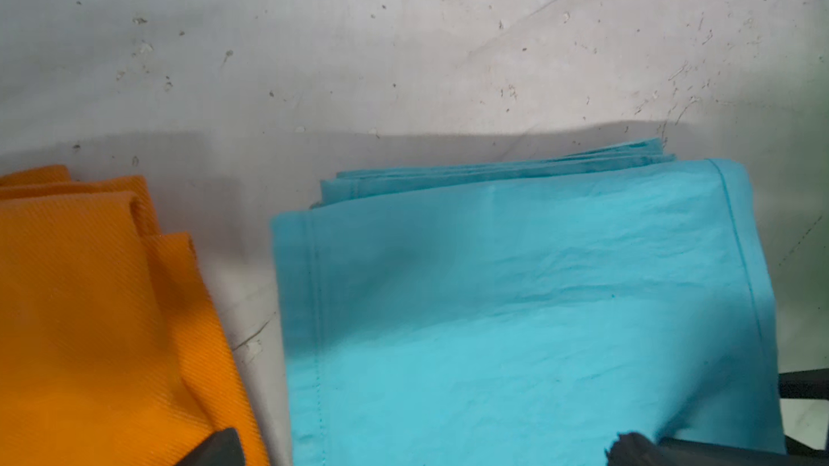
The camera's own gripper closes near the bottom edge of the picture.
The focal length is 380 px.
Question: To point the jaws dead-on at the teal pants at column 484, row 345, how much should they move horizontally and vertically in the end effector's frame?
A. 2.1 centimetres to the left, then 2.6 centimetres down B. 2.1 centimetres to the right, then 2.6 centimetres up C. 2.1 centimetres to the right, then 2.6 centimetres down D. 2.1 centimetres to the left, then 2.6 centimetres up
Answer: C

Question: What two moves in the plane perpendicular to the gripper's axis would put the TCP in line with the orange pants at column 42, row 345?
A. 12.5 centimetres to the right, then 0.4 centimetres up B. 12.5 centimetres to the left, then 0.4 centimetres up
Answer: B

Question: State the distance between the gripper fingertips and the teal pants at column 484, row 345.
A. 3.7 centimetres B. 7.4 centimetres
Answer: B

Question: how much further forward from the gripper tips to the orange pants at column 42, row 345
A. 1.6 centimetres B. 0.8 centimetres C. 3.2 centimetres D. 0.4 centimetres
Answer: C

